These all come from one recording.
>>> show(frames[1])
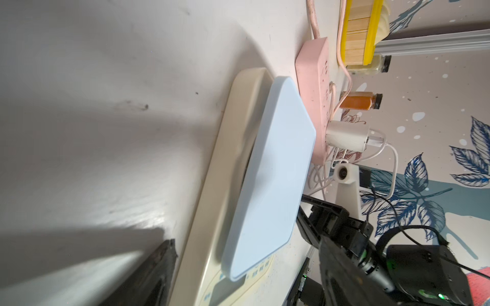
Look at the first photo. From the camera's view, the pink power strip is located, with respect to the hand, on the right.
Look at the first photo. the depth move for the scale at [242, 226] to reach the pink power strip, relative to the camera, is farther
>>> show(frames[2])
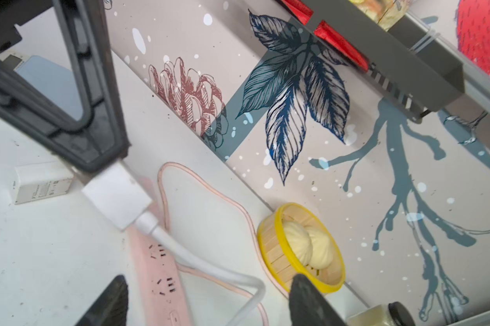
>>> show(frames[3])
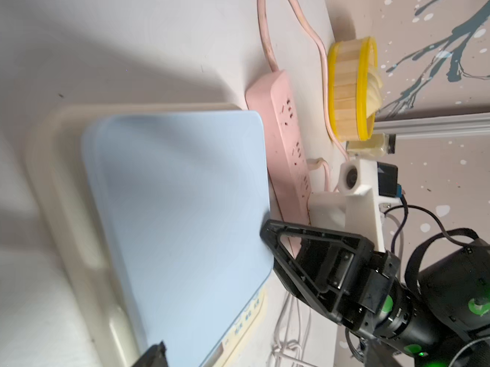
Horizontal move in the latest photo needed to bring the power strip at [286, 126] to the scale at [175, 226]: left.
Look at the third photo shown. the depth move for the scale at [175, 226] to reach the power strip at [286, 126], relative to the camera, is farther
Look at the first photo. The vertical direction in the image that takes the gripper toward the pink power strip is up.
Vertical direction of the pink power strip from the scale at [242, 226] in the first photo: up
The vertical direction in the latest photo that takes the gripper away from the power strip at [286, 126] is down.
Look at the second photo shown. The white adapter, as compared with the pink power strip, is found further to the left in the image.
